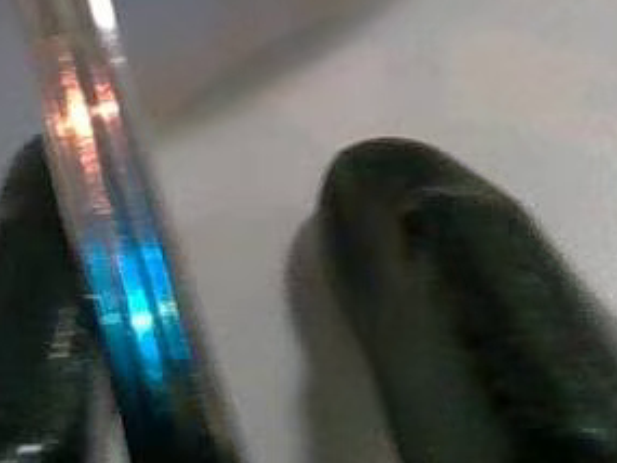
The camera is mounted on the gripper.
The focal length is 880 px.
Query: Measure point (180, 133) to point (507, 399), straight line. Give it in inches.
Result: 2.4 inches
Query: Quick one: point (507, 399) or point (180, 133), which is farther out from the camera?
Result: point (180, 133)
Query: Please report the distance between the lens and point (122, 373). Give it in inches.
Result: 2.6 inches
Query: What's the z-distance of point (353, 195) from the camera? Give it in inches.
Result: 4.0 inches
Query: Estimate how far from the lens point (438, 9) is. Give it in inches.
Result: 4.7 inches
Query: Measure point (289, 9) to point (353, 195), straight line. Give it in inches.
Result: 1.4 inches
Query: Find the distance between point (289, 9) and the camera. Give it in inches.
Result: 4.8 inches
